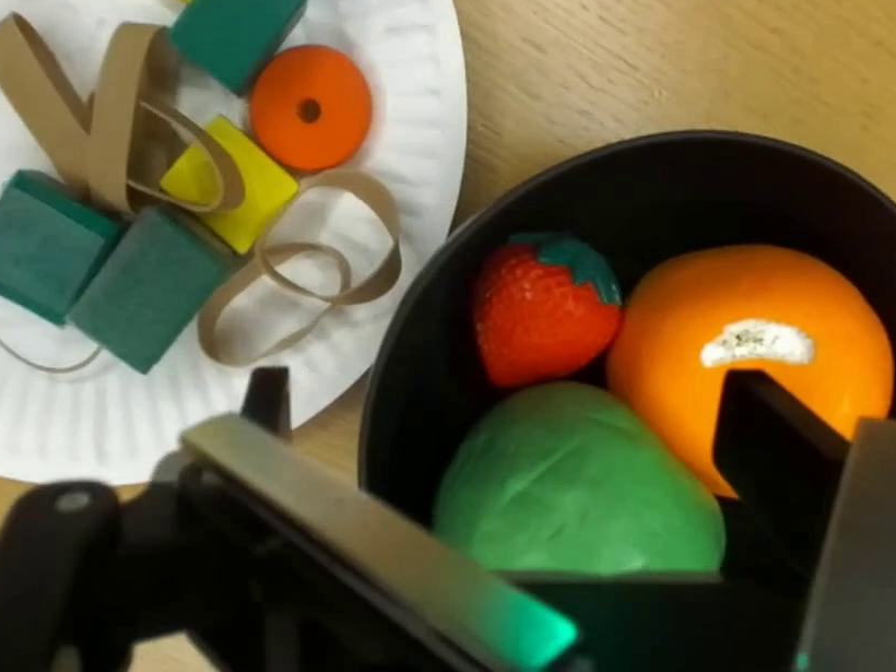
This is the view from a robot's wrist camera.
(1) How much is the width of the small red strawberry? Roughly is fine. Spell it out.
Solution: four centimetres
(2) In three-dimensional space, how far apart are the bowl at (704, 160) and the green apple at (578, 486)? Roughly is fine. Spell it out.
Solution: nine centimetres
